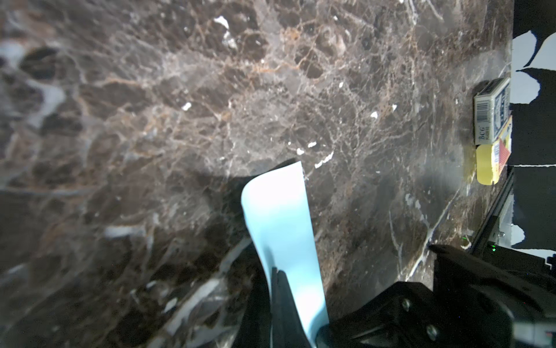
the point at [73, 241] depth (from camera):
59 mm
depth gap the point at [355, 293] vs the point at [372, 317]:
24 mm
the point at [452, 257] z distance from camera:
114 mm
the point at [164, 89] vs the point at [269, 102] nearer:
the point at [164, 89]
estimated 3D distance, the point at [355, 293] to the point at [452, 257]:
66 mm
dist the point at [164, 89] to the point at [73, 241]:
53 mm
